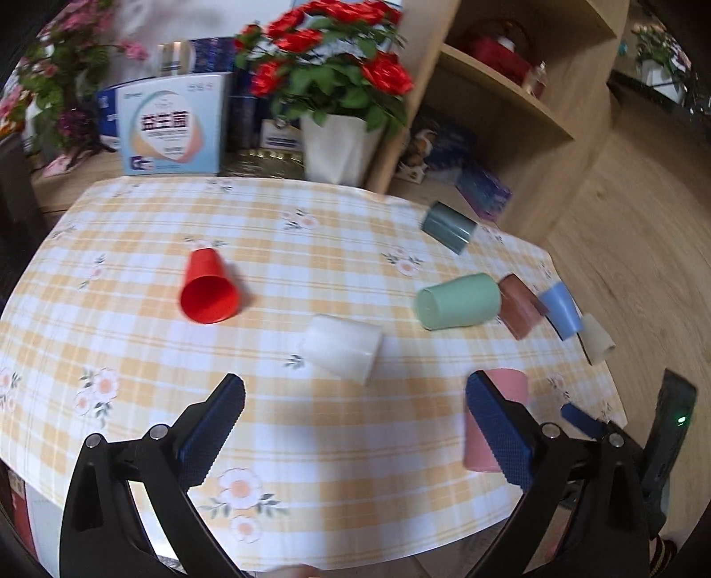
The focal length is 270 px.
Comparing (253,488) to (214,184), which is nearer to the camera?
(253,488)

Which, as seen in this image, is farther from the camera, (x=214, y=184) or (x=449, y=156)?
(x=449, y=156)

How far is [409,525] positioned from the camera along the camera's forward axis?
183 millimetres

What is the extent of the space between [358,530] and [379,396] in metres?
0.14

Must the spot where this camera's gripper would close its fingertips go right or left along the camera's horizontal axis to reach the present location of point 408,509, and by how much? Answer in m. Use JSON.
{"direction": "right", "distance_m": 0.052}

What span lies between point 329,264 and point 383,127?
0.29 meters

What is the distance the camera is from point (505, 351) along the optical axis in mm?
362

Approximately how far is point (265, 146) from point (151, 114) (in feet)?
1.14

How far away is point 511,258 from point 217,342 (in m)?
0.61

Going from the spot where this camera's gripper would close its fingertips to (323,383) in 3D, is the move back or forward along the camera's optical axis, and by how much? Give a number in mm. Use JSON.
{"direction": "forward", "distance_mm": 134}

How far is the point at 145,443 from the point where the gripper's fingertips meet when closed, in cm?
9.8

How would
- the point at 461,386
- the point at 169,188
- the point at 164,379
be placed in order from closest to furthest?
the point at 164,379, the point at 461,386, the point at 169,188

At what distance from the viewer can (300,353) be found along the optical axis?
0.28 metres

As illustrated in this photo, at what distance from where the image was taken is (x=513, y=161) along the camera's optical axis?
63.7 centimetres

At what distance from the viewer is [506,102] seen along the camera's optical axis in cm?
60.6

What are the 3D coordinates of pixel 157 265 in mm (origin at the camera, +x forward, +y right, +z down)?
(294, -261, -39)

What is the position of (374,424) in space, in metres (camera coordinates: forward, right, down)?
(0.248, 0.021, 0.128)

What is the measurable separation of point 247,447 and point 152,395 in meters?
0.11

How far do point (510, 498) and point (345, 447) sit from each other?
21.1cm

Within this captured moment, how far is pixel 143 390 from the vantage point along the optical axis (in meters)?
0.20

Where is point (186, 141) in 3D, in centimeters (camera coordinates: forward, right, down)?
(44.4, -36.4, -33.4)

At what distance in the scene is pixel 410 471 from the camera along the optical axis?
0.729 ft

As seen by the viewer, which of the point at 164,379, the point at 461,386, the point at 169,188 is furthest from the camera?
the point at 169,188

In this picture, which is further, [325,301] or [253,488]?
[325,301]

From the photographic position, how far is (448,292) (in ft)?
1.06

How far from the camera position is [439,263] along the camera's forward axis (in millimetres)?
455

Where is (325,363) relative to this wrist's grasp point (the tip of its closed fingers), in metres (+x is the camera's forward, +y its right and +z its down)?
(0.122, -0.027, 0.030)
